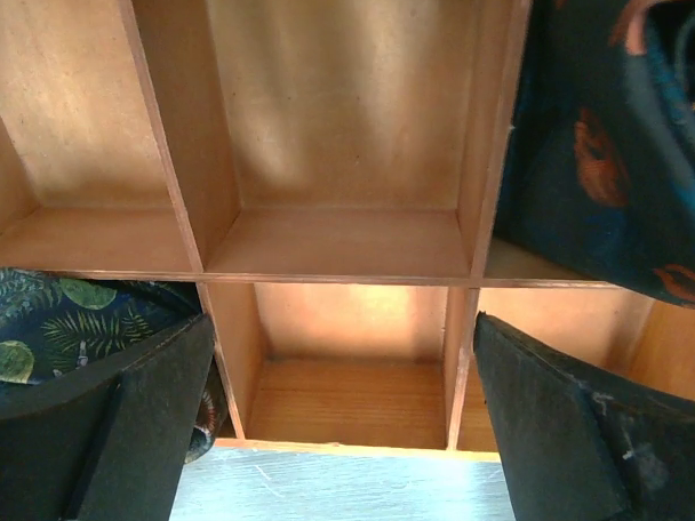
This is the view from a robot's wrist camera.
Guess how far pixel [574, 515] is from the lens. I need it in mm. No need to be exact. Tell me briefly.
About 83 millimetres from the camera.
Estimate the depth separation of pixel [184, 174] relative to pixel [644, 466]. I need it in mm. No need to be exact. Tell me briefly.
That's about 59 millimetres.
Please tell me the depth of pixel [222, 397] as seen from the camera. I need it in mm. No need to be exact. Tell me briefly.
The depth is 165 millimetres.
Give me the depth of pixel [208, 320]. I need it in mm. No need to be exact. Tell me briefly.
Estimated at 143 millimetres.
Quick one: depth of pixel [290, 239]? I need it in mm. No need to be exact. Tell me briefly.
Estimated at 149 millimetres.
